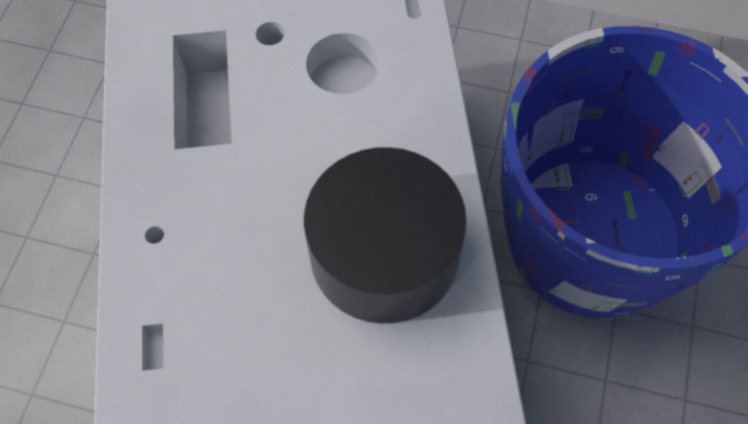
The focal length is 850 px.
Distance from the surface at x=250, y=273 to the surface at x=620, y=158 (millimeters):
161 mm
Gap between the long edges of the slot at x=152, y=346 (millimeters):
6 mm
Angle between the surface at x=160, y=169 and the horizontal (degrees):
0°
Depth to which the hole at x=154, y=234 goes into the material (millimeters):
8 mm
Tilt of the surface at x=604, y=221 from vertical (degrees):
90°
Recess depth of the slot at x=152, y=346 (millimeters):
5 mm
